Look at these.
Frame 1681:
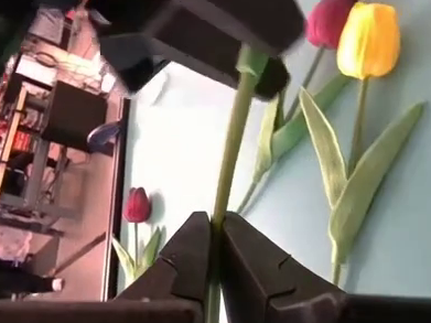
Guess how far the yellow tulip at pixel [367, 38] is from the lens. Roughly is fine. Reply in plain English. Its depth is about 0.2 m.
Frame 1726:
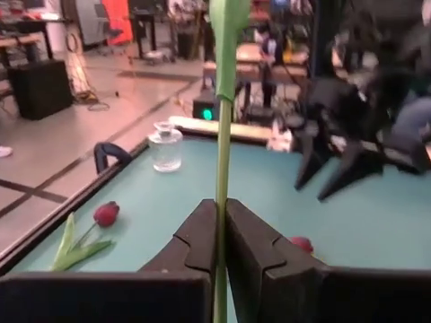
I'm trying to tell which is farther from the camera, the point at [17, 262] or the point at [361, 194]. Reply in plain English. Farther: the point at [361, 194]
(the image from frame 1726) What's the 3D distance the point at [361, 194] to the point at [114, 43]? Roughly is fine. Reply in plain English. About 5.5 m apart.
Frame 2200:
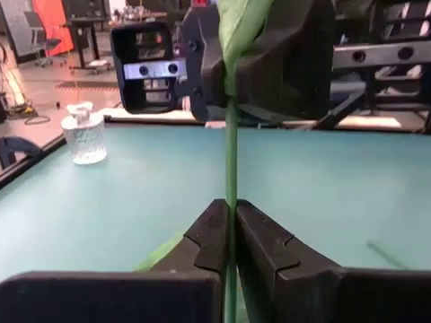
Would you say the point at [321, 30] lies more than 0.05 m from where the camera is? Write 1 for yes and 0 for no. 1
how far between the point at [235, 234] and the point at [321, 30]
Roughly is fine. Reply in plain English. approx 0.1 m
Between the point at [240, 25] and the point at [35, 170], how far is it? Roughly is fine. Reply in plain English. Close to 0.5 m.
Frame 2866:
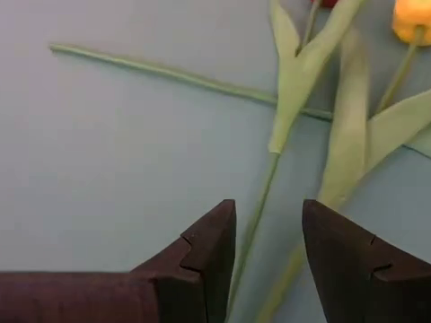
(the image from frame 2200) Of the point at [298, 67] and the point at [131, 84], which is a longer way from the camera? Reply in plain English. The point at [131, 84] sits farther back.
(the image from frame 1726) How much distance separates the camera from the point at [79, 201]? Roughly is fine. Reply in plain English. I'd estimate 0.5 m.
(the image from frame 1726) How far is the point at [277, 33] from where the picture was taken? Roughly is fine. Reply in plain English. It's about 1.6 m away.
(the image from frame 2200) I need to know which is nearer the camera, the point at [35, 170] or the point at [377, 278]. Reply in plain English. That's the point at [377, 278].
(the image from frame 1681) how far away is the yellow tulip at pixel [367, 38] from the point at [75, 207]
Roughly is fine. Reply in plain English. My estimate is 3.9 m.
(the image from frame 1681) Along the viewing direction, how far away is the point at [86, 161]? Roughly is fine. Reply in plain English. 3.9 m from the camera.
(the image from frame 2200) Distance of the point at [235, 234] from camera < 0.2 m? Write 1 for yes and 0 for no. 1
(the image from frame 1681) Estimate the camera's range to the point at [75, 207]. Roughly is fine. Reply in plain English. Close to 3.7 m.
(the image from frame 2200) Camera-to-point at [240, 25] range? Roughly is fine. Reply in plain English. It's roughly 0.1 m from the lens.
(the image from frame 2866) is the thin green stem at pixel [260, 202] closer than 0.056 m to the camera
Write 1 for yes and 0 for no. 0
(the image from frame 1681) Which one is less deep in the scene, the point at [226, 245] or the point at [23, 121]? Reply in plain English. The point at [226, 245].
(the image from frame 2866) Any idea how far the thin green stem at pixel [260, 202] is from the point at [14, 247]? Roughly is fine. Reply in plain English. That's roughly 0.1 m.
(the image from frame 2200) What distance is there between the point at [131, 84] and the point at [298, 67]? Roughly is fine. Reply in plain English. Around 0.1 m.
